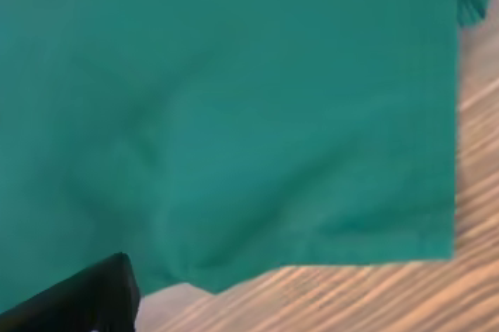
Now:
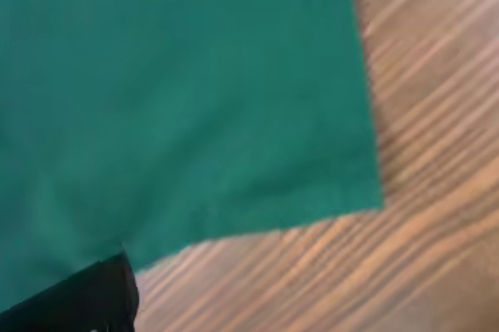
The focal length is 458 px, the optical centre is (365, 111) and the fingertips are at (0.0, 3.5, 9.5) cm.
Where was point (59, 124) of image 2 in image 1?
[192, 150]
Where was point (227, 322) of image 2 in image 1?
out of view
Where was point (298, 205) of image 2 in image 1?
[377, 246]
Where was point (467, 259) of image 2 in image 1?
out of view
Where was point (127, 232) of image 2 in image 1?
[226, 251]
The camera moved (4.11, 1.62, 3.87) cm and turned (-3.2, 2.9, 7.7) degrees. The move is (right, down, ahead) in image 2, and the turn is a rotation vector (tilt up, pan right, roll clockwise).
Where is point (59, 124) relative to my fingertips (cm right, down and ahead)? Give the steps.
Same point in image 1: (192, 150)
Lens distortion: small
With the camera's turn undone = (192, 150) rotated by (3.2, -2.9, -7.7) degrees = (171, 150)
Disparity in x = 171 - 59 = 112 px
Pixels from centre = 171 - 365 = -194 px
Depth = (focal length * move right - pixels from centre * move ahead) / disparity = (458 * 4.11 - (-194) * 3.87) / 112 = (1882.38 - (-750.78)) / 112 = 2633.16 / 112 = 23.5 cm
Right of the camera: about -15.9 cm
Down from the camera: about 0.7 cm
From the fingertips = (right, down, depth) - fingertips = (-15.9, 0.7, 23.5) - (0.0, 3.5, 9.5) = (-15.9, -2.8, 14.0) cm
Between the fingers? no
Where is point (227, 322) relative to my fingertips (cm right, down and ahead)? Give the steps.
Same point in image 1: out of view, so can't triangulate
Estimated depth: about 28.9 cm
Right of the camera: about -8.8 cm
Down from the camera: about 13.5 cm
From the fingertips = (right, down, depth) - fingertips = (-8.8, 13.5, 28.9) - (0.0, 3.5, 9.5) = (-8.8, 10.0, 19.4) cm
Between the fingers? no
